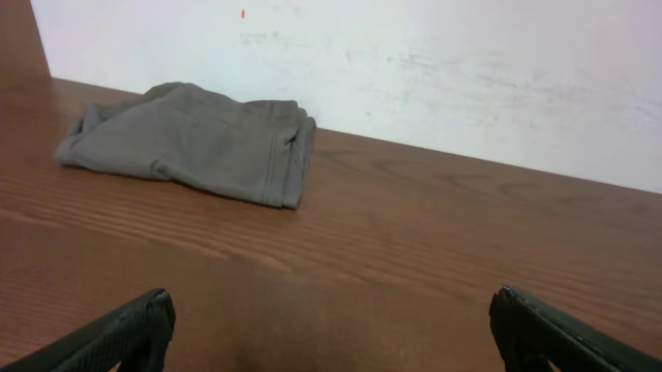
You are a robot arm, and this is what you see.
(1) How much lateral travel brings the tool tip in line with the grey fabric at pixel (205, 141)?
Solution: 0.166 metres left.
(2) The grey fabric: still ahead of the fingertips after they advance 0.2 metres in the direction they face? Answer yes or no.
Solution: Yes.
